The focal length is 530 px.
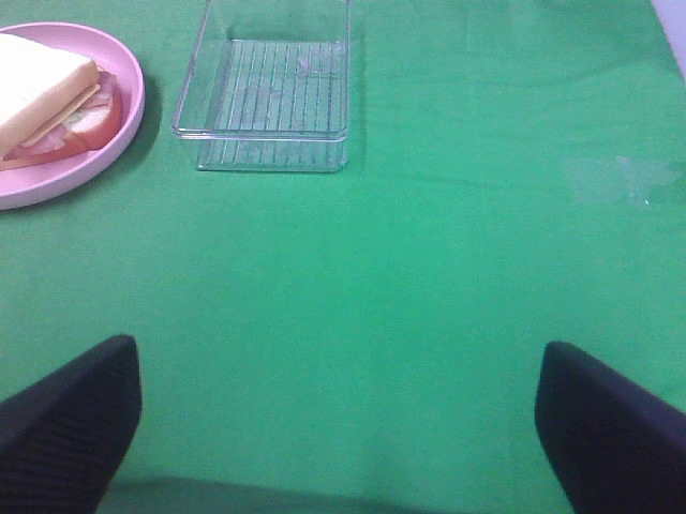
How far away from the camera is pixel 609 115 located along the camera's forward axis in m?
0.47

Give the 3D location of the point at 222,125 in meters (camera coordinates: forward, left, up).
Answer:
(0.460, 0.104, 0.096)

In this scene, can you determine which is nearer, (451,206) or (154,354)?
(154,354)

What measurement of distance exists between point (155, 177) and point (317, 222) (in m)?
0.14

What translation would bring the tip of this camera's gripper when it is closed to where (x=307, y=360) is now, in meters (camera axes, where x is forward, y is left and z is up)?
(0.218, 0.023, -0.046)

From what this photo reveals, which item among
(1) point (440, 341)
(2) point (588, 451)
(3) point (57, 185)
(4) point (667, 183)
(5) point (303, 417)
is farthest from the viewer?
(4) point (667, 183)

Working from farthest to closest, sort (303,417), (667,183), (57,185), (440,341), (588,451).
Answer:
(667,183) > (57,185) > (440,341) > (303,417) > (588,451)

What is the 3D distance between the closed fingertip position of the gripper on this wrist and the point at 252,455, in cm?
21.4

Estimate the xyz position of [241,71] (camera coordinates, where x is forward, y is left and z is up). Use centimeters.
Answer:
(50.2, 9.5, 15.5)

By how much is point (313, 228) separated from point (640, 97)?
32.4 centimetres

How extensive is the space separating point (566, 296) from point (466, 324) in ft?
0.24

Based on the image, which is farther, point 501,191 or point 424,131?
point 424,131

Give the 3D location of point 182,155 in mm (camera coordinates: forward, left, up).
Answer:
(439, 131, 67)

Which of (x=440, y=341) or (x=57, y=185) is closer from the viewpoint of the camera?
(x=440, y=341)

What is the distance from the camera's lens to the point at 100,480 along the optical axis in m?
0.10

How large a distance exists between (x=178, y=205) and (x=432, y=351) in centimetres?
21.7

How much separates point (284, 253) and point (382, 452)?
150mm

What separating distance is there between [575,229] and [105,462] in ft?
1.21

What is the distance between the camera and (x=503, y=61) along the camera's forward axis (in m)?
0.51

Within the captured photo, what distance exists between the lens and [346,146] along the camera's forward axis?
0.45 meters

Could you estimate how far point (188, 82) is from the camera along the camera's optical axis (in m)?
0.43

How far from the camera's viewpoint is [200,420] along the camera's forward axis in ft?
1.04

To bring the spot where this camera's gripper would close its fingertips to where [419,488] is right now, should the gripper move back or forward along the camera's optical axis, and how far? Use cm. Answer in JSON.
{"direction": "forward", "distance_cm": 17.7}

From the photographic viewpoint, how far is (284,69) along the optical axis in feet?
1.66

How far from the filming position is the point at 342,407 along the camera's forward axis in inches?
12.68

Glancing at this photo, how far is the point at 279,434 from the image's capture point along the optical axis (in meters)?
0.31

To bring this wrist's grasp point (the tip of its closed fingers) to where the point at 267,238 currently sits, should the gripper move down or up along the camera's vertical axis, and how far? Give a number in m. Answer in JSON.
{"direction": "up", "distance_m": 0.031}
